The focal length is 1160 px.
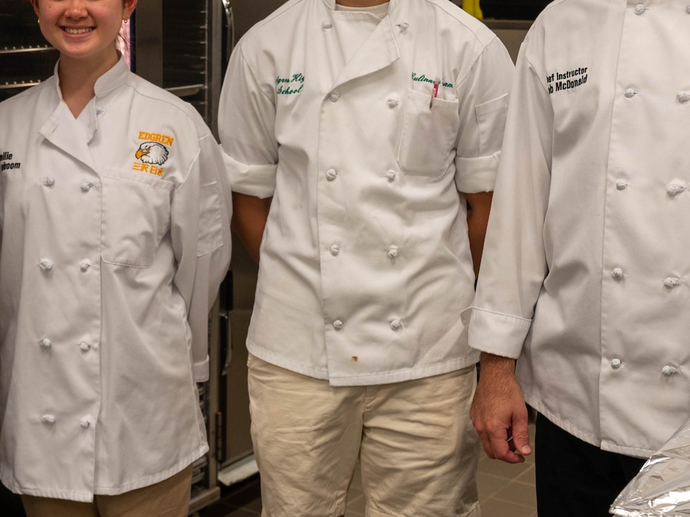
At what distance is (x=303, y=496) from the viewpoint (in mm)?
2215

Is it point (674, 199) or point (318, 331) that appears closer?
point (674, 199)

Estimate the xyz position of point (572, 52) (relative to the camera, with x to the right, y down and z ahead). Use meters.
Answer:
(0.38, -0.34, 1.91)

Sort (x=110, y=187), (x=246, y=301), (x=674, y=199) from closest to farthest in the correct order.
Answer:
(x=674, y=199) → (x=110, y=187) → (x=246, y=301)

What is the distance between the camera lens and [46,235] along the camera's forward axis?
2090 mm

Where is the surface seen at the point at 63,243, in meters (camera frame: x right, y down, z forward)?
(-0.51, -0.03, 2.09)

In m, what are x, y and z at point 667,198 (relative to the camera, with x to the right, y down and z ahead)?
(0.50, -0.09, 1.79)

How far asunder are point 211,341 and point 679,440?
2.25m

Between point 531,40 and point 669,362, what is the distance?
59cm

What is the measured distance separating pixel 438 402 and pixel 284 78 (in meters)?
0.68

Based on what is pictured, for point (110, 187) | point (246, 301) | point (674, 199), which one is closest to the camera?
point (674, 199)

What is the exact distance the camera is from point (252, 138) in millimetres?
2302

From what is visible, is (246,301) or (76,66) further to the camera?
(246,301)

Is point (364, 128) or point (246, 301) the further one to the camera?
point (246, 301)

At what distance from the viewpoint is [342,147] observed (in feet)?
7.03

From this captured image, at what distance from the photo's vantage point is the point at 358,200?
6.97ft

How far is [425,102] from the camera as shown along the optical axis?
214cm

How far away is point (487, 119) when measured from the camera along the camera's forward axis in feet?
7.22

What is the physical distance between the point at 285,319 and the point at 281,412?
0.57 ft

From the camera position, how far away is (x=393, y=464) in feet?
7.23

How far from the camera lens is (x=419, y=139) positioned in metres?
2.14

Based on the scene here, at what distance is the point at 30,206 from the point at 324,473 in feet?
2.42

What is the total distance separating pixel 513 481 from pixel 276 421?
1.80 meters
